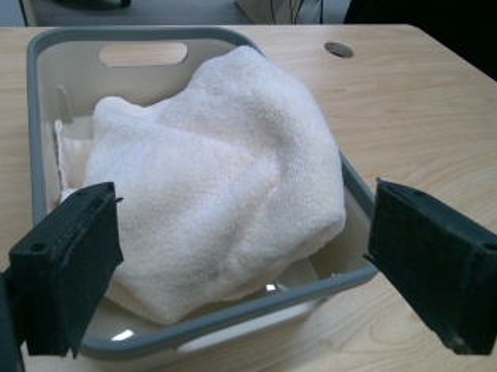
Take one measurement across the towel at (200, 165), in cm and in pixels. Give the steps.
Real span ~ 16.1 cm
Opposite edges: (174, 95), (248, 294)
Span in the image = sqrt((248 - 174)**2 + (294 - 95)**2) = 212 px
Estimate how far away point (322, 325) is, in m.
0.250
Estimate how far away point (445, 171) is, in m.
0.390
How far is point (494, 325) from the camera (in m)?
0.067
